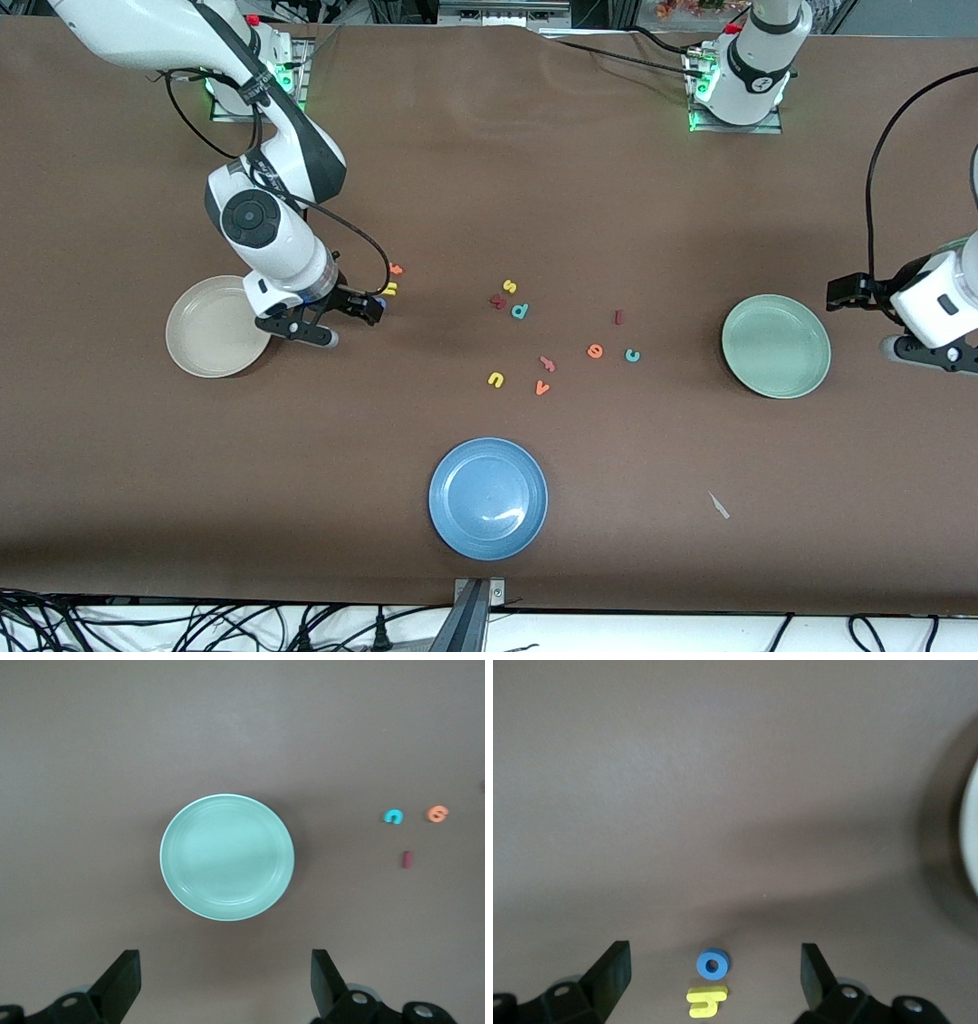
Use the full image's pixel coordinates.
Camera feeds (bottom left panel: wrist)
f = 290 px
Q: Judge whether point (449, 797) lies more than 20 cm away from the camera.
A: Yes.
Q: Is the green plate at (226, 857) less than 30 cm out from the lens?
A: No.
Q: whether point (325, 696) is farther from the viewer than point (377, 953)
A: No.
Q: Give me the depth of point (333, 929). Tell me briefly.
A: Point (333, 929) sits about 49.6 cm away.
